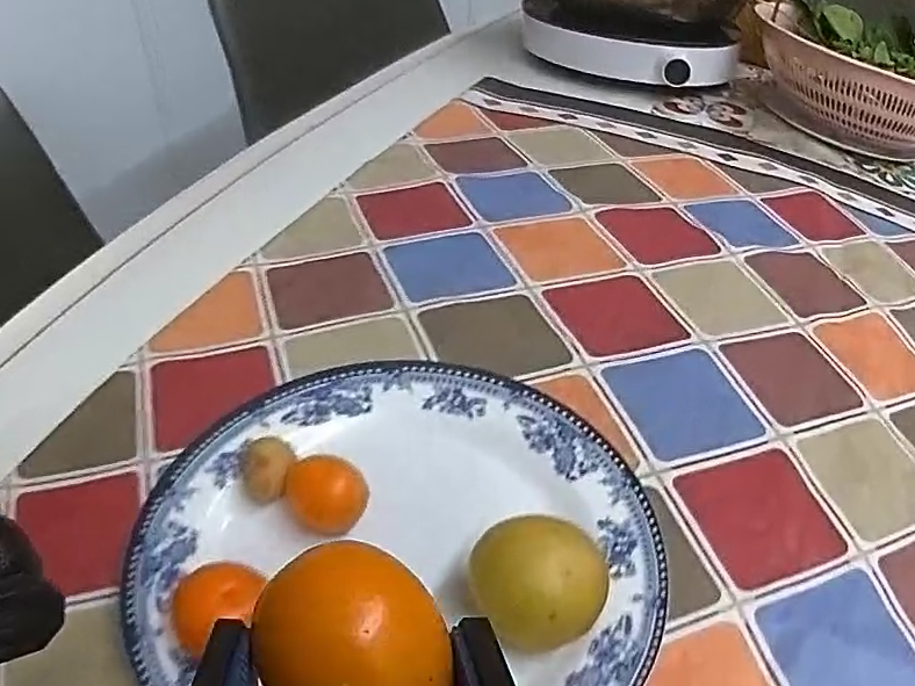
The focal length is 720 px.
Input: Would a robot be mistaken if it reported that the big yellow-green fruit at 537,572 appears left of the small orange at 221,589 in the camera image?
Output: yes
Input: If someone pokes the left side of the small orange at 221,589 from the camera's perspective, does it slide farther or closer with respect to the big yellow-green fruit at 537,572?
Output: closer
